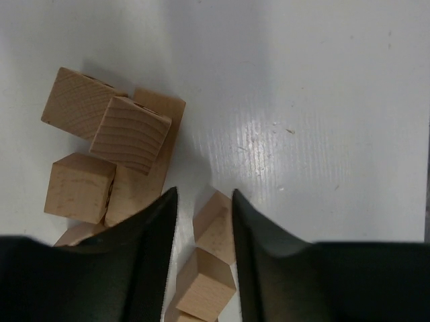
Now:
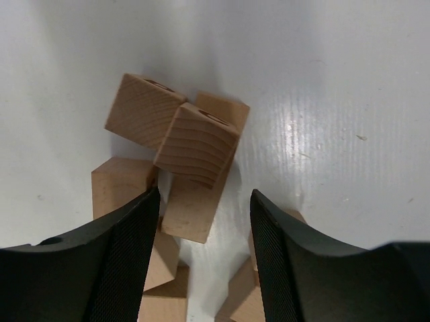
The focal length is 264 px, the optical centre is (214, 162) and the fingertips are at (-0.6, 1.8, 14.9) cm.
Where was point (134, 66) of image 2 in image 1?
[78, 65]
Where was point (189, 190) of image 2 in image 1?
[130, 182]
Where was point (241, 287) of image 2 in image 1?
[187, 277]
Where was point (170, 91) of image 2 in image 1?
[109, 86]
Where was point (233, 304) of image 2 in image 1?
[179, 295]
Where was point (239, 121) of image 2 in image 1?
[176, 114]
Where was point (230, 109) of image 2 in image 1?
[167, 104]
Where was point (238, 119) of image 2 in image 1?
[175, 113]
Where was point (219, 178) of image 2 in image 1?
[154, 165]
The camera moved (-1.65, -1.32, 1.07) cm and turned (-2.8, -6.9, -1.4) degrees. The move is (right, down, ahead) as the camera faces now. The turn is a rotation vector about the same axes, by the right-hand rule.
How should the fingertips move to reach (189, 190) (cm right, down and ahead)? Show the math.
Same point in image 1: (130, 182)
Lens distortion: small
Corrected for the turn = (130, 182) rotated by (2.8, 6.9, 1.4) degrees = (164, 167)
Parallax in x = 164 - 189 = -25 px
Pixels from centre = 164 - 214 = -50 px
Depth = (focal length * move right - pixels from centre * move ahead) / parallax = (264 * (-1.65) - (-50) * 1.07) / (-25) = (-435.6 - (-53.5)) / (-25) = -382.1 / (-25) = 15.3 cm
Right of the camera = (x - centre x) * depth / focal length = (189 - 214) * 15.3 / 264 = -1.4 cm
Down from the camera = (y - centre y) * depth / focal length = (190 - 162) * 15.3 / 264 = 1.6 cm
Offset = (right, down, depth) - fingertips = (-1.4, 1.6, 15.3) - (-0.6, 1.8, 14.9) = (-0.8, -0.2, 0.4) cm
Between the fingers? yes
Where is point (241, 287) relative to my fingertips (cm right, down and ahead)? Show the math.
Same point in image 1: (187, 277)
Lens distortion: small
Corrected for the turn = (187, 277) rotated by (2.8, 6.9, 1.4) degrees = (217, 261)
Parallax in y = 261 - 287 = -26 px
Pixels from centre = 261 - 162 = 99 px
Depth = (focal length * move down - pixels from centre * move ahead) / parallax = (264 * (-1.32) - 99 * 1.07) / (-26) = (-348.48 - 105.93) / (-26) = -454.41 / (-26) = 17.5 cm
Right of the camera = (x - centre x) * depth / focal length = (241 - 214) * 17.5 / 264 = 1.8 cm
Down from the camera = (y - centre y) * depth / focal length = (287 - 162) * 17.5 / 264 = 8.3 cm
Offset = (right, down, depth) - fingertips = (1.8, 8.3, 17.5) - (-0.6, 1.8, 14.9) = (2.4, 6.5, 2.6) cm
Between the fingers? no
